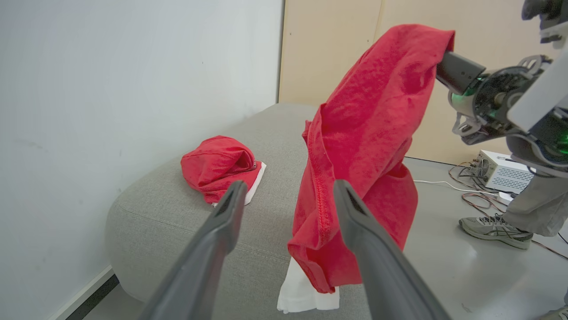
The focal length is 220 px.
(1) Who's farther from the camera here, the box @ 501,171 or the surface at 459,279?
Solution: The box @ 501,171.
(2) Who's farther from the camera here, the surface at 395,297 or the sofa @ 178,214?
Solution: The sofa @ 178,214.
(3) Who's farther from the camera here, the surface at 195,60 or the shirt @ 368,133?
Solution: The surface at 195,60.
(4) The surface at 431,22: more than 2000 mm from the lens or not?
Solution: No.
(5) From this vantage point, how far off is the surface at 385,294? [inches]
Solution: 2.4 in.
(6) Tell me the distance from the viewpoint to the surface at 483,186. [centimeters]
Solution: 118.6 cm.
